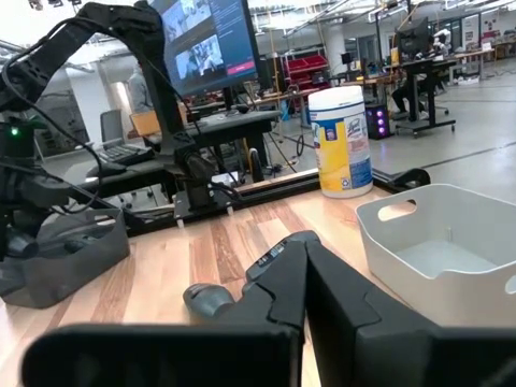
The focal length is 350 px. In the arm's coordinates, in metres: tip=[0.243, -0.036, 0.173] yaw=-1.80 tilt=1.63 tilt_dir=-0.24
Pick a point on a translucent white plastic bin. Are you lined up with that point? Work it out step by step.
Translucent white plastic bin: pixel (475, 257)
Going straight down, the gripper lands: below the picture
Error right in the picture ≈ 0.207 m
Error up in the picture ≈ 0.283 m
Picture right, in the arm's axes = (cos(yaw), sin(yaw)) = (cos(-1.80), sin(-1.80)) = (-0.227, -0.974)
Picture up, in the arm's axes = (-sin(yaw), cos(yaw)) = (0.974, -0.227)
Move = error right * picture right + error up * picture up = 0.207 * (-0.227, -0.974) + 0.283 * (0.974, -0.227) = (0.229, -0.266) m
New position = tip + move = (0.243, -0.036) + (0.229, -0.266) = (0.472, -0.302) m
Length of the move = sqrt(0.229^2 + (-0.266)^2) = 0.351 m
Lined up (within 0.02 m)? 0.351 >= 0.02, so no
